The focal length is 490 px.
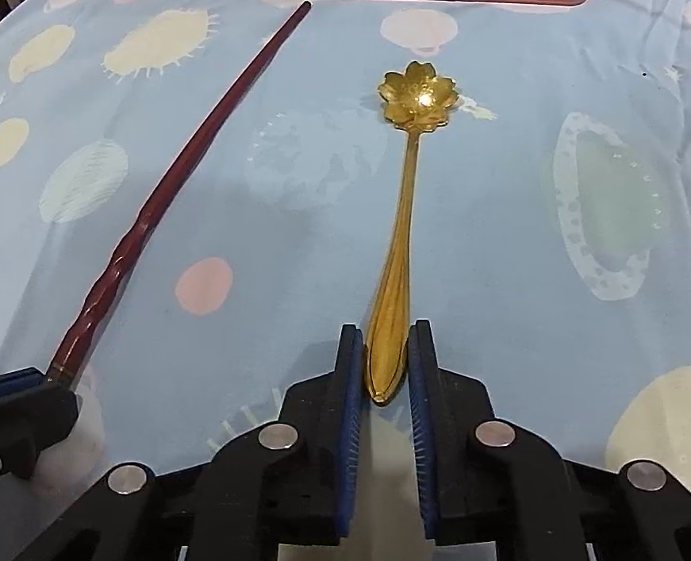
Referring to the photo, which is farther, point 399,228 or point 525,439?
point 399,228

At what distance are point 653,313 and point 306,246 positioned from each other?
105mm

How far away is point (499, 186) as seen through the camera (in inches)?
5.93

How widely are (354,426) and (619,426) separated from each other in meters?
0.07

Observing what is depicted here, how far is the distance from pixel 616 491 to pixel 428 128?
134 mm

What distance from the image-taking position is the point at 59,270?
161mm

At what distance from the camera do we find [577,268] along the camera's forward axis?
0.433 feet

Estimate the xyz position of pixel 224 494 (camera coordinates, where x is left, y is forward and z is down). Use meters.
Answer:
(0.019, 0.069, 0.033)

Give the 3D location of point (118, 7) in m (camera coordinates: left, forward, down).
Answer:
(0.156, 0.264, -0.174)

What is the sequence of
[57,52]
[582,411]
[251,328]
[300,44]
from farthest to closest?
1. [57,52]
2. [300,44]
3. [251,328]
4. [582,411]

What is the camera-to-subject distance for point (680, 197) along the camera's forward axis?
0.14m

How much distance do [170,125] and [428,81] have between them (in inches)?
4.25

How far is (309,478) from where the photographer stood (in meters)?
0.08

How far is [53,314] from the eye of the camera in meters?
0.15

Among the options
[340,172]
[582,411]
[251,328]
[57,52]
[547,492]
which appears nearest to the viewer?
[547,492]

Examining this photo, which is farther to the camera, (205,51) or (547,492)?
(205,51)

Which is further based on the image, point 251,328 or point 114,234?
point 114,234

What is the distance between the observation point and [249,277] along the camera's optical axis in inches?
5.81

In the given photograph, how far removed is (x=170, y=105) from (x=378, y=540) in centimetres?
18.7

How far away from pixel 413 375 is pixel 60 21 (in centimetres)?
34.3

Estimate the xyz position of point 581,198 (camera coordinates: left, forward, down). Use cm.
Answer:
(-7.5, 14.3, -2.5)

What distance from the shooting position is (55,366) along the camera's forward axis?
0.14 m

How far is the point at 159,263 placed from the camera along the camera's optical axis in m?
0.16
